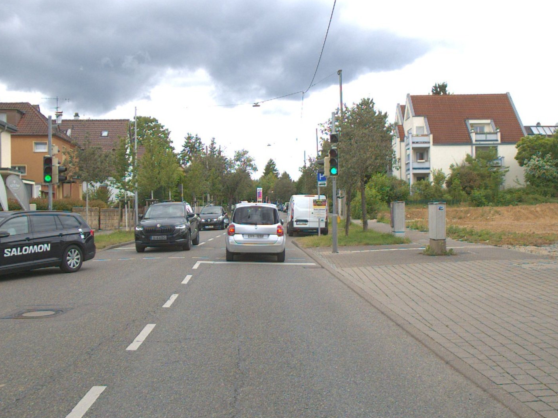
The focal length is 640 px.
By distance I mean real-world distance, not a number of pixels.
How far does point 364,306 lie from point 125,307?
3.75 meters

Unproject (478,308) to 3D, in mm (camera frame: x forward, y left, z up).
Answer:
(9509, -2963, -1408)

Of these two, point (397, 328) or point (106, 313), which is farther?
point (106, 313)

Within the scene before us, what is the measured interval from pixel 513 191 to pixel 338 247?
4490 cm

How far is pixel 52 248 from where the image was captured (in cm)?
1468

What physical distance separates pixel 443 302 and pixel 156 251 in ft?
46.0

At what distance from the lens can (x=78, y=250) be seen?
15.5 metres

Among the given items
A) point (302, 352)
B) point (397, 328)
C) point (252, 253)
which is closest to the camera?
point (302, 352)

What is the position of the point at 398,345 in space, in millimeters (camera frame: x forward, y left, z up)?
(7359, -1379, -1493)

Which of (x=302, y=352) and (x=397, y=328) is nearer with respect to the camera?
(x=302, y=352)

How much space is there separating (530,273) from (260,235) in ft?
22.4

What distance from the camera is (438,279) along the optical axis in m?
12.9

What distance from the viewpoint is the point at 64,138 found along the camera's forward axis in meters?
55.6

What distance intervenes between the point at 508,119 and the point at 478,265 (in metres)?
62.8

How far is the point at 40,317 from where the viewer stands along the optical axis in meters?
9.16

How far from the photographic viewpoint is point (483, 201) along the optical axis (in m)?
60.8

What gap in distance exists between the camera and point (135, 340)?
7418 millimetres

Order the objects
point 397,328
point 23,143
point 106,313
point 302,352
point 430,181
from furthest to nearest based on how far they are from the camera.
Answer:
point 430,181, point 23,143, point 106,313, point 397,328, point 302,352

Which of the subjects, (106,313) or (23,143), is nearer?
(106,313)

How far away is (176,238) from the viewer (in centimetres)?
2128

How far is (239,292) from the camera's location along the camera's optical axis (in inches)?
460

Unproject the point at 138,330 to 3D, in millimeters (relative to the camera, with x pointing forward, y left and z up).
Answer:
(8179, 1797, -1478)

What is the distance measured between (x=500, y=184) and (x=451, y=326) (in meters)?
56.9
